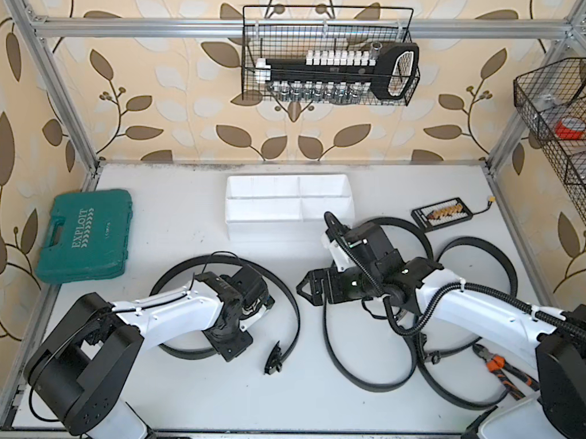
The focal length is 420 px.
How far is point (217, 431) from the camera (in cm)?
80.4
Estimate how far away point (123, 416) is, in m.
0.572
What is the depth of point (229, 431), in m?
0.802
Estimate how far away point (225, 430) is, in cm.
80.0
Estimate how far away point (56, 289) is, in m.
0.997
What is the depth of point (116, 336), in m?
0.459
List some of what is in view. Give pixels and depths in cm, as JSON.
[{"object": "green tool case", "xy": [89, 233], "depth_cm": 100.9}]
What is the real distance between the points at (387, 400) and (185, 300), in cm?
49.1
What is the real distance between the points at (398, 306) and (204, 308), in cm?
29.0
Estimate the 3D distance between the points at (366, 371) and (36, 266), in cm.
77.4
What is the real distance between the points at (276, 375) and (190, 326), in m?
0.340
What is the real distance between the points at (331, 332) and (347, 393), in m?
0.126
